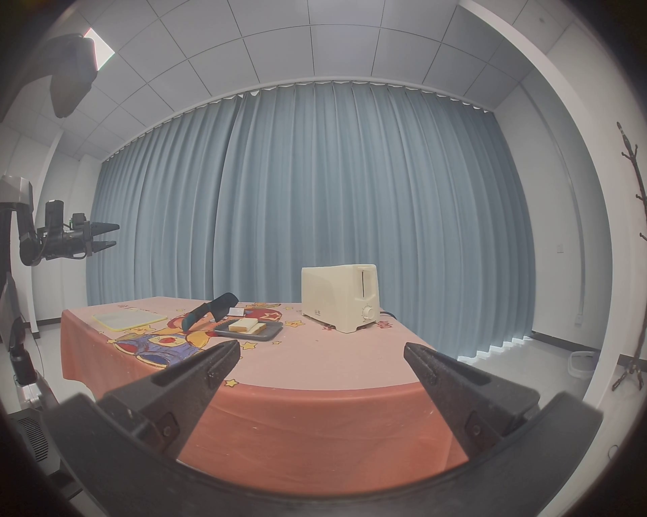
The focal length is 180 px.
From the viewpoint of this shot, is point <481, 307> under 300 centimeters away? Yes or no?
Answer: Yes
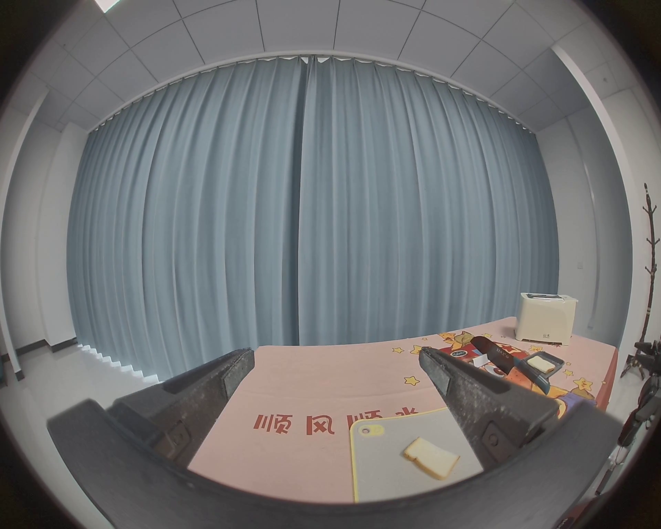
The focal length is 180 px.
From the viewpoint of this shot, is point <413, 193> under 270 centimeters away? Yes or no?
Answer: Yes
